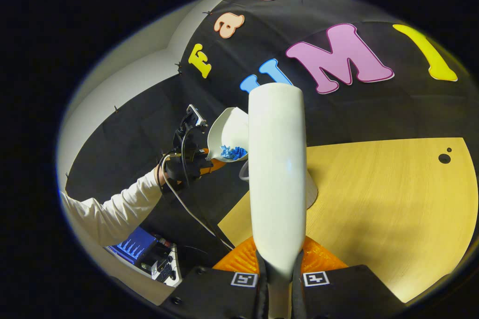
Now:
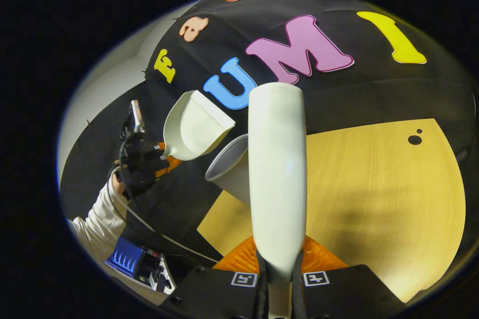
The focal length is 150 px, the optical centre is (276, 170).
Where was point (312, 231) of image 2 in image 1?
[338, 239]
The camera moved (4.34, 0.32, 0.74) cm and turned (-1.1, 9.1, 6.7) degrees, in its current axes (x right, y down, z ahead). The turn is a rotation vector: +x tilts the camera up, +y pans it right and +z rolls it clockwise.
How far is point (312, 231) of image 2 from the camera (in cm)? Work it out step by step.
Match in image 1: (338, 239)
Lens distortion: too large to triangulate
Depth by eye ≈ 39.6 cm
